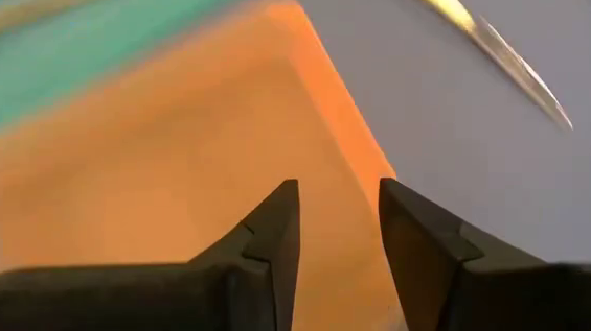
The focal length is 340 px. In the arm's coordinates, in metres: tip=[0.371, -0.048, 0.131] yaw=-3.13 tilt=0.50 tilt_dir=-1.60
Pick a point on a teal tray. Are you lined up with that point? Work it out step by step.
Teal tray: at (36, 64)
Spot straight below the gripper: (313, 196)
Error right in the image: about -0.198 m
Error up in the image: about 0.092 m
Image right, in the arm's axes = (cos(yaw), sin(yaw)) = (cos(-3.13), sin(-3.13)) = (-1.000, -0.012)
Image up, in the arm's axes = (-sin(yaw), cos(yaw)) = (0.012, -1.000)
Move = error right * image right + error up * image up = -0.198 * (-1.000, -0.012) + 0.092 * (0.012, -1.000) = (0.199, -0.090) m
Goal = tip + move = (0.371, -0.048) + (0.199, -0.090) = (0.570, -0.138) m
Length of the move = sqrt(0.199^2 + (-0.090)^2) = 0.218 m
Lined up (within 0.02 m)? 0.218 >= 0.02, so no
